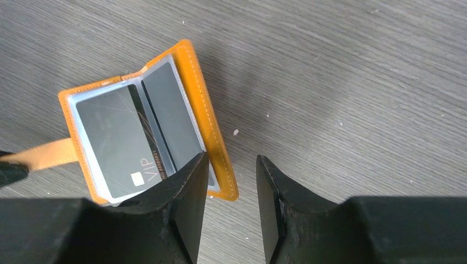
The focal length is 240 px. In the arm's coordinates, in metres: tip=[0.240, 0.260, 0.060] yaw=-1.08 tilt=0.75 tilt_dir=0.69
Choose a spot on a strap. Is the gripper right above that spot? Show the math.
Strap: pixel (52, 154)
Spot straight below the gripper: (231, 158)
Offset right in the image ≈ -0.157 m
Offset up in the image ≈ -0.010 m
Image right, in the arm's axes = (cos(yaw), sin(yaw)) = (cos(-1.08), sin(-1.08)) = (0.471, -0.882)
Image up, in the arm's axes = (-sin(yaw), cos(yaw)) = (0.882, 0.471)
Move = offset right × image right + offset up × image up = -0.157 × (0.471, -0.882) + (-0.010) × (0.882, 0.471) = (-0.083, 0.134) m
Goal = tip + move = (0.240, 0.260) + (-0.083, 0.134) = (0.157, 0.394) m
Length of the move = √((-0.083)² + 0.134²) = 0.158 m
Lined up (within 0.02 m)? 0.158 ≥ 0.02, so no
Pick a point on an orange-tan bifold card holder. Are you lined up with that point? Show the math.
Orange-tan bifold card holder: pixel (141, 122)
Spot straight below the gripper: (231, 158)
Offset right in the image ≈ -0.076 m
Offset up in the image ≈ 0.019 m
Image right, in the arm's axes = (cos(yaw), sin(yaw)) = (cos(-1.08), sin(-1.08)) = (0.471, -0.882)
Image up, in the arm's axes = (-sin(yaw), cos(yaw)) = (0.882, 0.471)
Move = offset right × image right + offset up × image up = -0.076 × (0.471, -0.882) + 0.019 × (0.882, 0.471) = (-0.019, 0.076) m
Goal = tip + move = (0.240, 0.260) + (-0.019, 0.076) = (0.221, 0.336) m
Length of the move = √((-0.019)² + 0.076²) = 0.078 m
Lined up (within 0.02 m)? 0.078 ≥ 0.02, so no
